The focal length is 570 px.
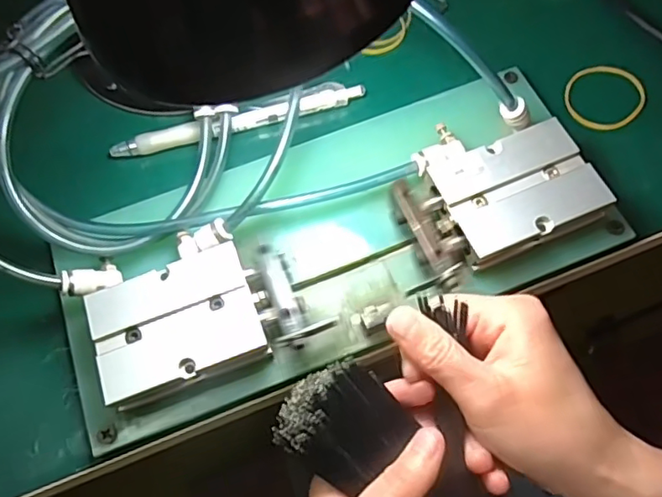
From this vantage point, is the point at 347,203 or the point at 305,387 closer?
the point at 305,387

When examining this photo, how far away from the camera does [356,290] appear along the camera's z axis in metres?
0.280

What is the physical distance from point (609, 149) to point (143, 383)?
273mm

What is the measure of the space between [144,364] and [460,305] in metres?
0.142

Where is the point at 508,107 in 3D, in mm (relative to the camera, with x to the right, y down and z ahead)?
(89, -71, 283)

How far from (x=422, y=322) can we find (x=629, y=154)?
0.171 metres

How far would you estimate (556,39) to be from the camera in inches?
14.13

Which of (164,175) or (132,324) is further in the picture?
(164,175)

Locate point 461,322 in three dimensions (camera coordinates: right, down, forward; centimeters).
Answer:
(5.8, 3.3, 25.1)

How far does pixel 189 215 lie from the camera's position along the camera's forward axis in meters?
0.293

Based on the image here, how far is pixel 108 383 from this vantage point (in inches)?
9.70

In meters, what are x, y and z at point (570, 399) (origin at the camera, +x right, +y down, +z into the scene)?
(0.096, 0.060, 0.227)

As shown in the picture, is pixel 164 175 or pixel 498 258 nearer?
pixel 498 258

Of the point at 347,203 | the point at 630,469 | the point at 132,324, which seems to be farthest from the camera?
the point at 347,203

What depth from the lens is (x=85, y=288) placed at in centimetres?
26.5

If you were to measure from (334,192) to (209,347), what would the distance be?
0.104 meters

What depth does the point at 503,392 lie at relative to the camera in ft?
0.743

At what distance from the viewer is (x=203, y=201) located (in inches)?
11.71

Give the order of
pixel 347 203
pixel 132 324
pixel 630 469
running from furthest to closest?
pixel 347 203 → pixel 132 324 → pixel 630 469

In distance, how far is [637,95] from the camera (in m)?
0.329

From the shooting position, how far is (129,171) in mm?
323

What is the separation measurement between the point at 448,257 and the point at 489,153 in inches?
2.49

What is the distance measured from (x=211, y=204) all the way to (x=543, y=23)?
9.63 inches
